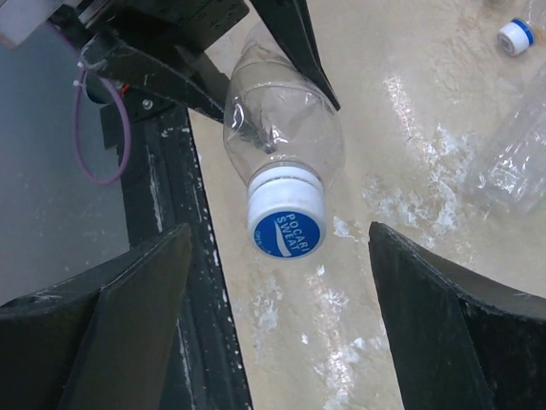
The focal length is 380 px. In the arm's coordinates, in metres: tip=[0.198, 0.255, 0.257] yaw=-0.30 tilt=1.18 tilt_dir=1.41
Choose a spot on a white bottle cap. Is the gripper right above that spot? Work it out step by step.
White bottle cap: pixel (515, 37)
Spot straight below the gripper: (278, 232)
Gap right in the image: about 0.159 m
Gap up in the image: about 0.205 m
Image right, in the arm's axes = (cos(yaw), sin(yaw)) = (cos(-0.30), sin(-0.30)) = (0.955, -0.296)
Image up, in the arm's axes = (-sin(yaw), cos(yaw)) = (0.296, 0.955)
Move = gap right * image right + gap up * image up = 0.159 * (0.955, -0.296) + 0.205 * (0.296, 0.955) = (0.213, 0.149) m
Goal = tip + move = (0.198, 0.255) + (0.213, 0.149) = (0.411, 0.404) m
Length of the move = sqrt(0.213^2 + 0.149^2) = 0.260 m
Lined up (within 0.02 m)? 0.260 >= 0.02, so no
